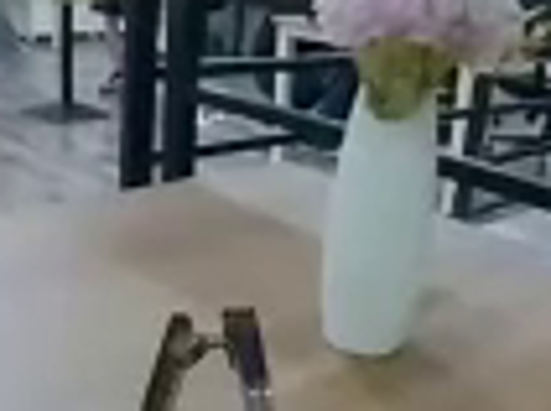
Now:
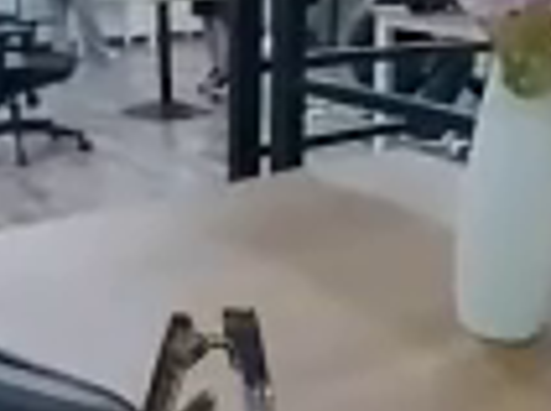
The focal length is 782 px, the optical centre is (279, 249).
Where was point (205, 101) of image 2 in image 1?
[104, 104]
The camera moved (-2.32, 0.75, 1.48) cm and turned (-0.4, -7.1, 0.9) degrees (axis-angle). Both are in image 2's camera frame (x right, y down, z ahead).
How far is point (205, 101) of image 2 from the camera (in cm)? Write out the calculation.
Same point in image 1: (104, 104)
Lens distortion: small
Without the rotation = (104, 104) rotated by (0.4, 7.1, -0.9) degrees = (201, 103)
Shift in x = 201 - 205 = -4 px, too small to triangulate
Estimated depth ≈ 485.4 cm
